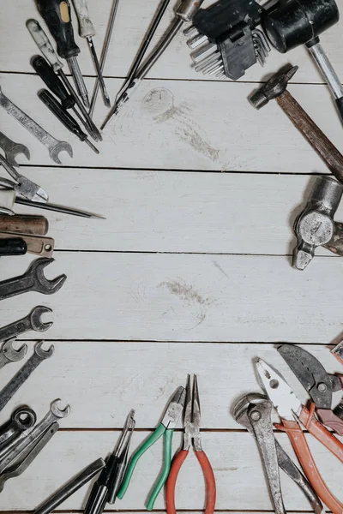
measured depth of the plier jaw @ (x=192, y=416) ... 1036 mm
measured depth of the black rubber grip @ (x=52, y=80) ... 1014 mm
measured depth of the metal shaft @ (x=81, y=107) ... 1012 mm
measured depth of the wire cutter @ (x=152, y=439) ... 1035 mm
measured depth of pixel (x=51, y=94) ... 1029 mm
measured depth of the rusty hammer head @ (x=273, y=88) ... 1015 mm
